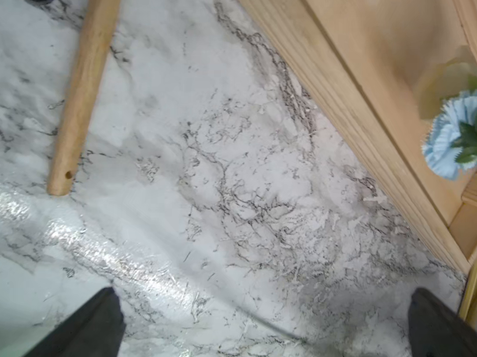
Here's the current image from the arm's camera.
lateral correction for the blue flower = Right.
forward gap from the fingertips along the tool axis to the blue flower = 158 mm.
